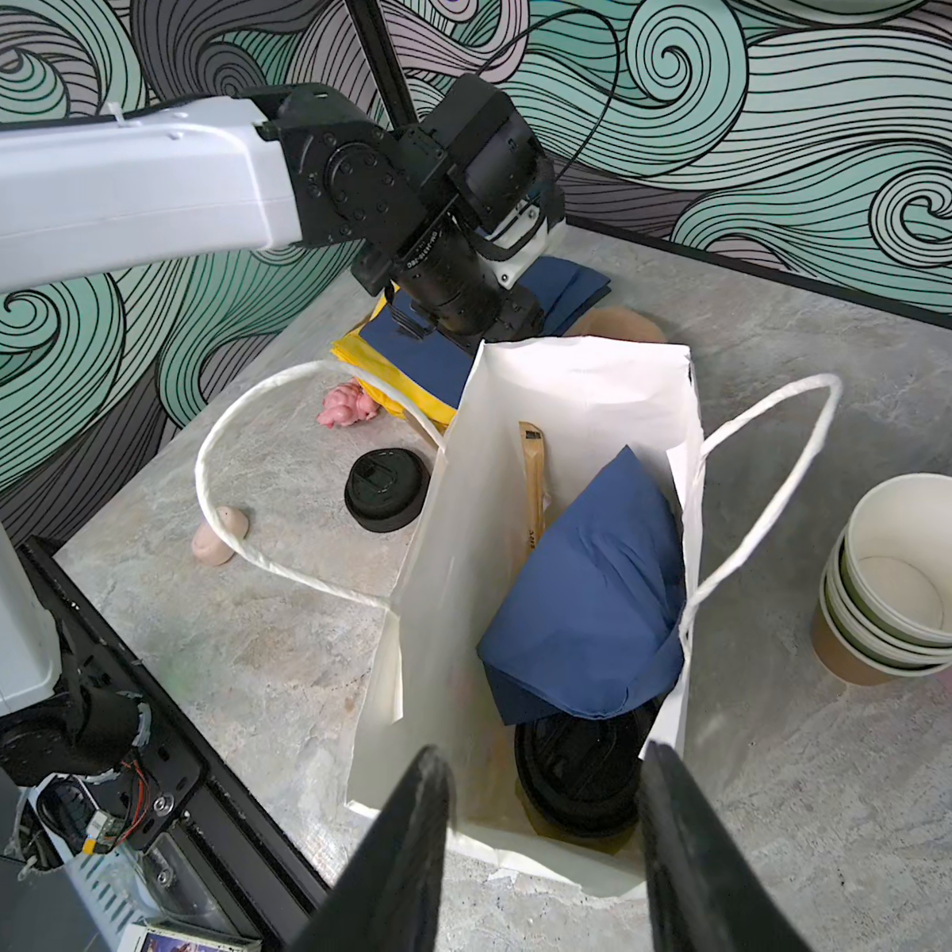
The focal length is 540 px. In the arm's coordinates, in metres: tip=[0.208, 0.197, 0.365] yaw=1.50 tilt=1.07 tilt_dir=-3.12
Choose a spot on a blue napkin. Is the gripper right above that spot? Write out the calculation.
Blue napkin: at (579, 649)
Spot straight below the gripper: (622, 832)
Gap right in the image ≈ -0.006 m
Gap up in the image ≈ 0.066 m
Image right, in the arm's axes = (cos(yaw), sin(yaw)) = (cos(1.50), sin(1.50)) = (0.071, 0.997)
Image up, in the arm's axes = (-sin(yaw), cos(yaw)) = (-0.997, 0.071)
Move = gap right * image right + gap up * image up = -0.006 * (0.071, 0.997) + 0.066 * (-0.997, 0.071) = (-0.066, -0.001) m
New position = tip + move = (0.208, 0.197) + (-0.066, -0.001) = (0.142, 0.196) m
Length of the move = sqrt((-0.066)^2 + (-0.001)^2) = 0.066 m
Lined up (within 0.02 m)? 0.066 >= 0.02, so no
